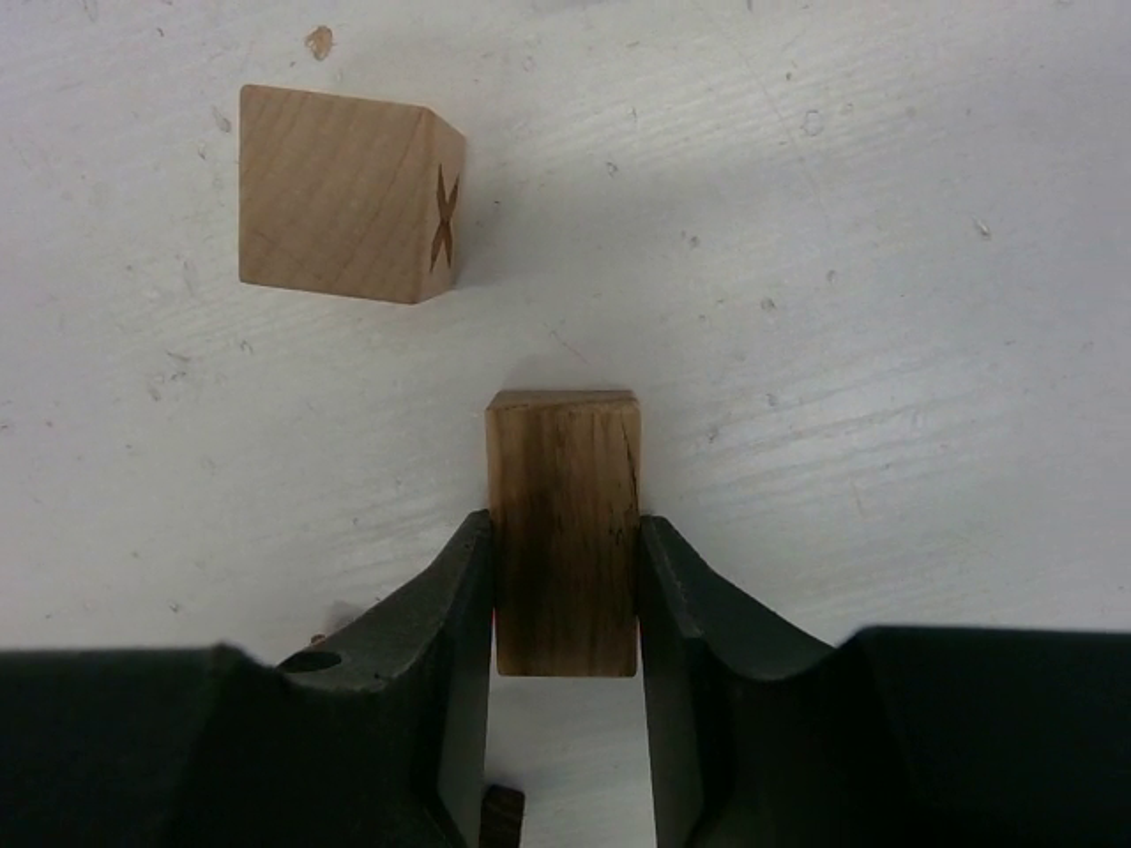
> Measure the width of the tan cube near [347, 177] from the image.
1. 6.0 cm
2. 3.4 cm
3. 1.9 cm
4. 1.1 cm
2
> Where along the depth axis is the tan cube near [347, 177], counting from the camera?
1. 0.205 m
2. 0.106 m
2
